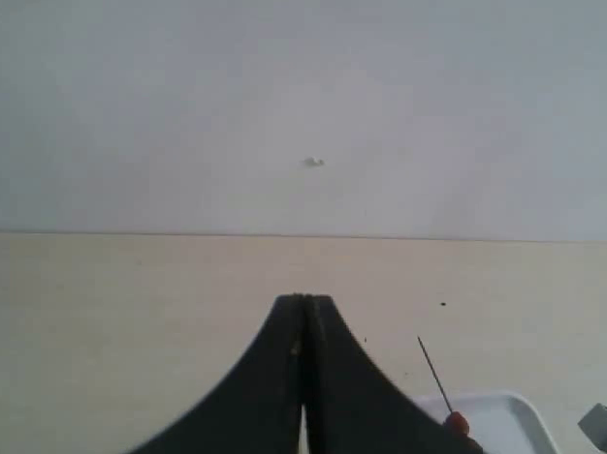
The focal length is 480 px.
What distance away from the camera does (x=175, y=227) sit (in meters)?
0.593

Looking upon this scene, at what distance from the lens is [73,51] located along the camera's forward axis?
1.342ft

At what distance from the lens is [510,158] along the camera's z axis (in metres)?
0.587

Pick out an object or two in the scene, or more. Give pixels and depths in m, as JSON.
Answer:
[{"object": "date", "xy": [459, 423], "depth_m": 0.463}]

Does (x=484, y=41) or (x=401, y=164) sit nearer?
(x=484, y=41)

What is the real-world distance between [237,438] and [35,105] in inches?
18.45

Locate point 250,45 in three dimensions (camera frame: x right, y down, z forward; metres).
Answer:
(-0.048, -0.166, 0.429)

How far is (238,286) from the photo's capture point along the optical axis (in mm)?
569

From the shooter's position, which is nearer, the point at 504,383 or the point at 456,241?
the point at 504,383

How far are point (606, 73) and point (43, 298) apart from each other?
25.43 inches

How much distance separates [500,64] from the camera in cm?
48.3

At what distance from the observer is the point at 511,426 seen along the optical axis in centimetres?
50.3

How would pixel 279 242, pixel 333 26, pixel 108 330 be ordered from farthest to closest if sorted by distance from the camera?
pixel 279 242 → pixel 108 330 → pixel 333 26

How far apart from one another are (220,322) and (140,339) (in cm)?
8.3

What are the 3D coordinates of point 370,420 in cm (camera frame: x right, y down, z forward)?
(0.9, 2.7, 6.8)

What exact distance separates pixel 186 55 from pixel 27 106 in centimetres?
15.6

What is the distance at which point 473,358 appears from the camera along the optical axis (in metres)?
0.556

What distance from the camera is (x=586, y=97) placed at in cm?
53.3
